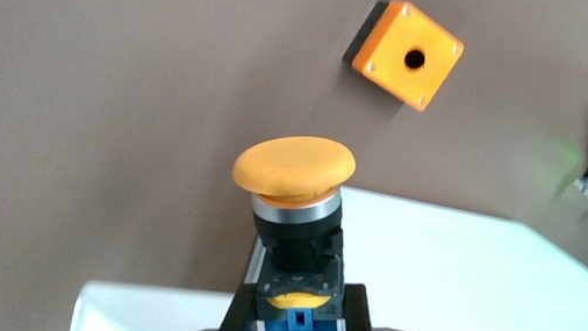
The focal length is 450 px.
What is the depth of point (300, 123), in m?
0.477
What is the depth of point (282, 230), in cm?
14.2
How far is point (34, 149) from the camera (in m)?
0.416
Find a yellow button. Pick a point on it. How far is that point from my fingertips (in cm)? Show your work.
Where the fingertips would meet: at (300, 308), depth ≈ 16.4 cm
Yellow button: at (287, 168), depth ≈ 14.1 cm
Ahead = object depth - fingertip depth = 14.1 - 16.4 = -2.3 cm
Right of the fingertips ≈ -0.3 cm
Down from the fingertips ≈ -5.2 cm
Total distance = √(ahead² + right² + down²) = √((-2.3)² + (-0.3)² + (-5.2)²) = 5.7 cm
